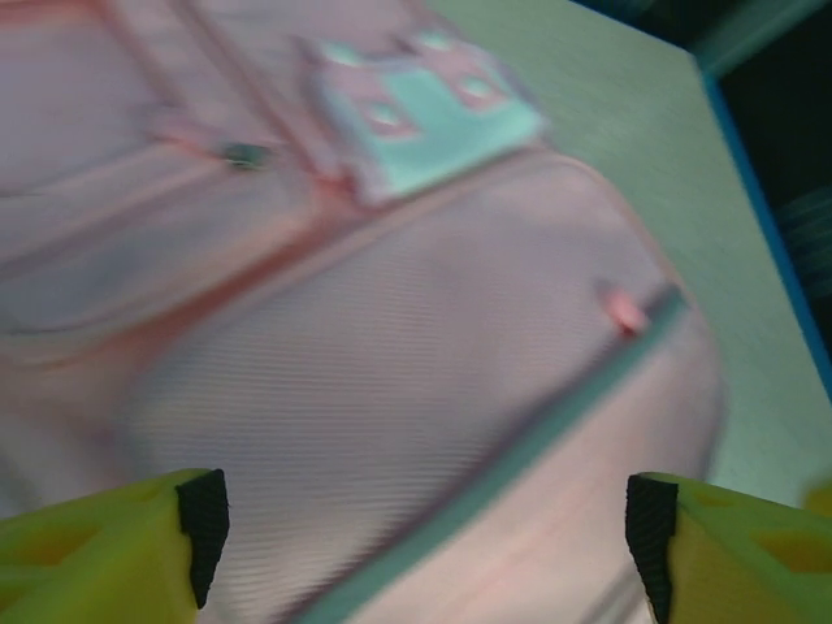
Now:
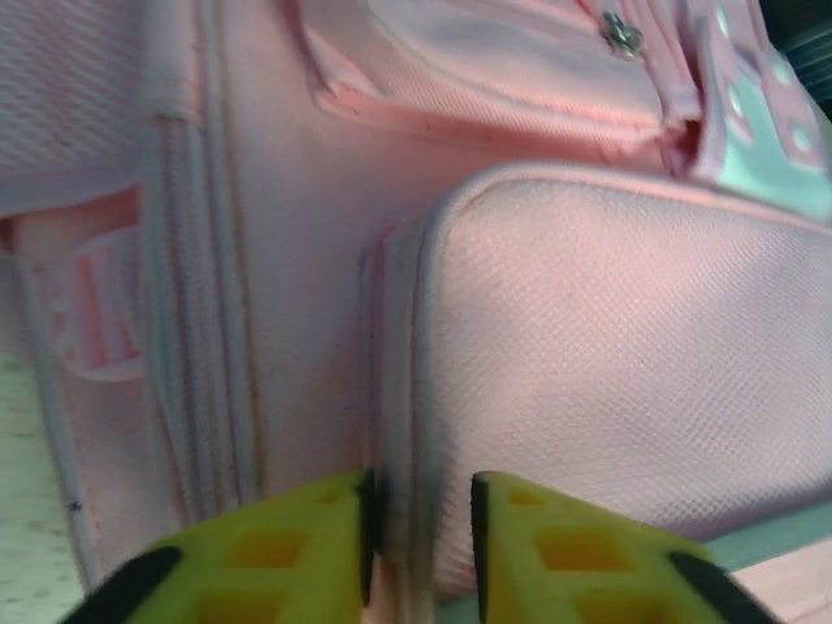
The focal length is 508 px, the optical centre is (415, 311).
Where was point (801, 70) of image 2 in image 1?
[593, 2]
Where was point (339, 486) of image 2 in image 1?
on the gripper
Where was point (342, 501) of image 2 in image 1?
on the gripper
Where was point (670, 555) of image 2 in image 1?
on the gripper
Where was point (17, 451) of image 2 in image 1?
out of view
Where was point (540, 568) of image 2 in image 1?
on the gripper
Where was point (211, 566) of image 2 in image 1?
on the gripper
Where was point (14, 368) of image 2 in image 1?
out of view
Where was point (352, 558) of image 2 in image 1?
on the gripper
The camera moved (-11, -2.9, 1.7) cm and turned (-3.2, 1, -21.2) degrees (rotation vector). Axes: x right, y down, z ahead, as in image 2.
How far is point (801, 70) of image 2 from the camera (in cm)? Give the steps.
Match in image 1: (593, 2)
Lens distortion: small
Without the rotation = (593, 2) rotated by (3.2, -1, 21.2) degrees = (696, 52)
Disparity in x = 696 - 801 = -105 px
Pixels from centre = 696 - 415 = 281 px
Depth = (focal length * move right - pixels from centre * move ahead) / disparity = (508 * (-11) - 281 * 1.7) / (-105) = (-5588 - 477.7) / (-105) = -6065.7 / (-105) = 57.8 cm
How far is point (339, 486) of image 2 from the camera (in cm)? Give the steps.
Match in image 1: it moves with the camera, so can't triangulate
Estimated depth ≈ 8.1 cm
